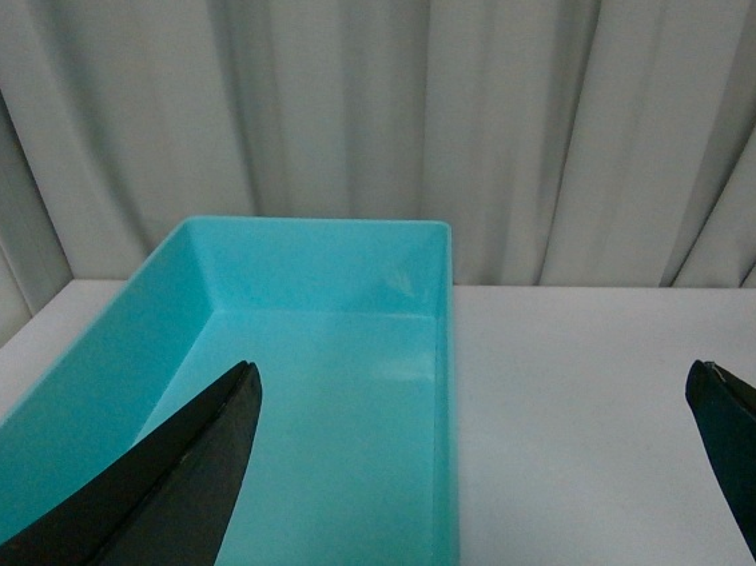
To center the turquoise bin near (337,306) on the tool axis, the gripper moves 89 mm left and 242 mm down.
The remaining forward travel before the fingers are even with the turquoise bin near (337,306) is 356 mm.
